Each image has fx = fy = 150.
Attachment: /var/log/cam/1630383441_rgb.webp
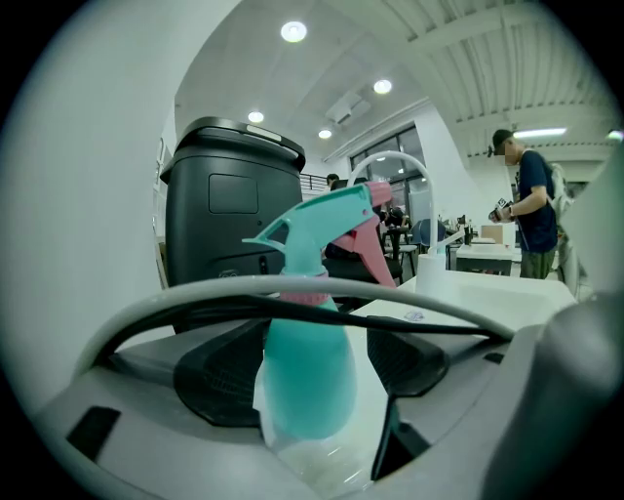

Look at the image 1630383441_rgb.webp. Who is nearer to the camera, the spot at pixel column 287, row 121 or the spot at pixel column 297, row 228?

the spot at pixel column 297, row 228

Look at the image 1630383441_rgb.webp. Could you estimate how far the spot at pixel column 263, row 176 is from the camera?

473 mm

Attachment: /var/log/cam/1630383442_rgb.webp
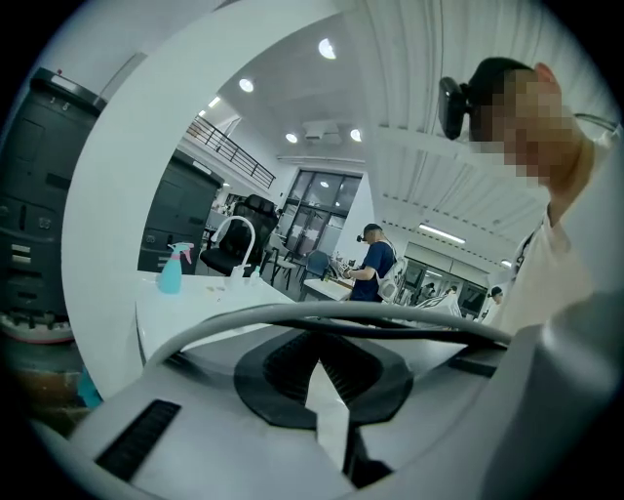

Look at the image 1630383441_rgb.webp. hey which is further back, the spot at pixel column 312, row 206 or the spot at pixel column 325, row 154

the spot at pixel column 325, row 154

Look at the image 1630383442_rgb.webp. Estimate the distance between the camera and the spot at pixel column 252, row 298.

669 mm

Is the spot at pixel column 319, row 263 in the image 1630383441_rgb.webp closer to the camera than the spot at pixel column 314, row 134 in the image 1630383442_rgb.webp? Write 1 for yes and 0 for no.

1

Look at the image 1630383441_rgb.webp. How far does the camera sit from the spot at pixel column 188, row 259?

324 mm

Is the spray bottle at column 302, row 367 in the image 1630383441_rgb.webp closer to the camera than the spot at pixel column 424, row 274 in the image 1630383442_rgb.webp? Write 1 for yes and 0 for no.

1

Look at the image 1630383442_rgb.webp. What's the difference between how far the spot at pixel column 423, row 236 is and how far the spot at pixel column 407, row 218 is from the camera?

589 mm

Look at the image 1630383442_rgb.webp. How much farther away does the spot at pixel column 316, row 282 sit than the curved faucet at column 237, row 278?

983 mm

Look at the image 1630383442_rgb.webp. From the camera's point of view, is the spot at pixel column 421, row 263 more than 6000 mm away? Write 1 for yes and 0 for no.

0

